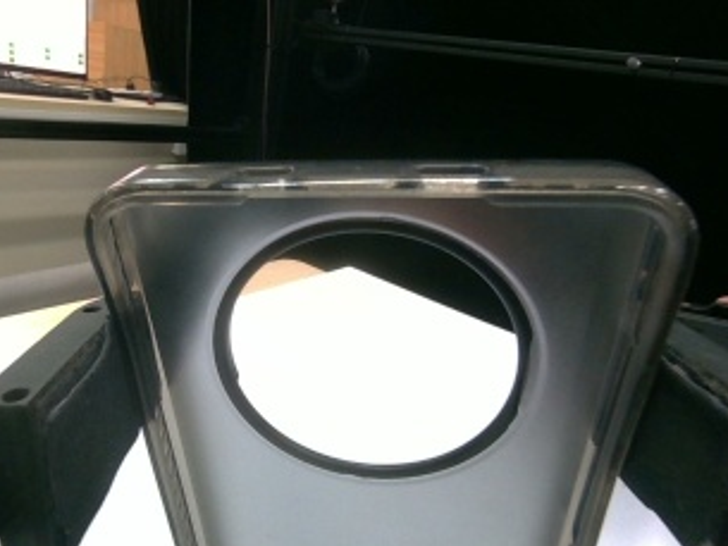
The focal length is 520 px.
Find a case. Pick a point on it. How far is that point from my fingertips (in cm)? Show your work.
Where the fingertips would meet: pixel (355, 315), depth ≈ 11.2 cm
Case: pixel (545, 246), depth ≈ 6.7 cm
Forward = object depth − fingertip depth = 6.7 − 11.2 = -4.5 cm
Right of the fingertips ≈ 2.0 cm
Down from the fingertips ≈ -1.2 cm
Distance = √(forward² + right² + down²) = √((-4.5)² + 2.0² + (-1.2)²) = 5.1 cm
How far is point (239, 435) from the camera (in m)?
0.082
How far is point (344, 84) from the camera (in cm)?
153.3
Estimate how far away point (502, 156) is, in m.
1.271
